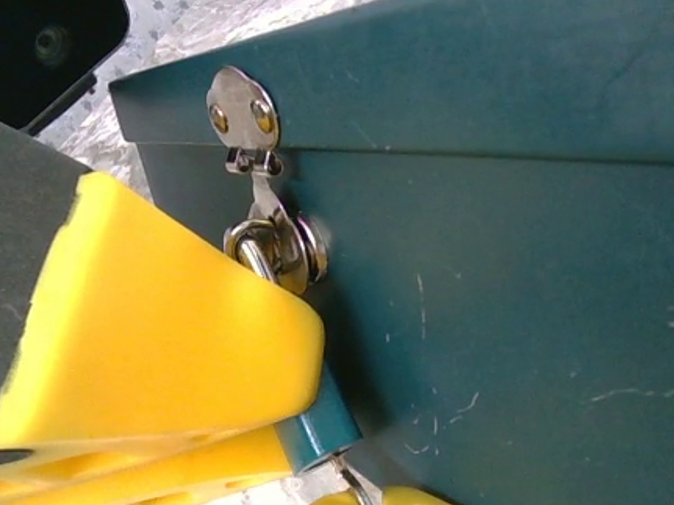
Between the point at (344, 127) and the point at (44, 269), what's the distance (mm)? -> 38 mm.
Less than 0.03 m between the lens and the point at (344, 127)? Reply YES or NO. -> NO.
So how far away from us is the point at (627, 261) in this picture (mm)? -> 47 mm.
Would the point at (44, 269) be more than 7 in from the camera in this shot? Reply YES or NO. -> NO.
